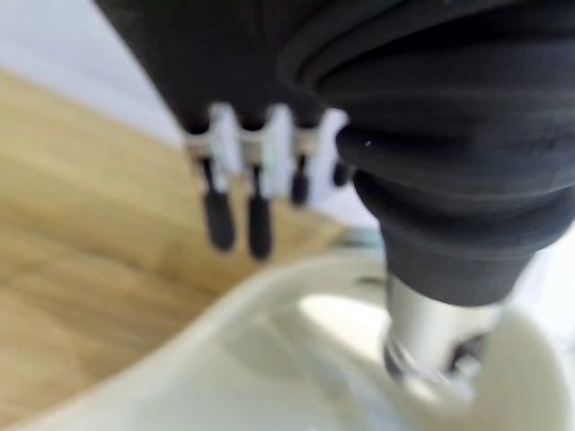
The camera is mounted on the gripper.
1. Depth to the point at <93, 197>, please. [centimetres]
~22 cm
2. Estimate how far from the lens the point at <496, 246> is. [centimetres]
~7 cm
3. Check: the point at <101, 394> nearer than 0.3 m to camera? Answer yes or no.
yes
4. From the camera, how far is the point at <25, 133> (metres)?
~0.21 m
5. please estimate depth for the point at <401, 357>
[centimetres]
~13 cm
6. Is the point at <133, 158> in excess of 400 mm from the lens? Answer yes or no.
no
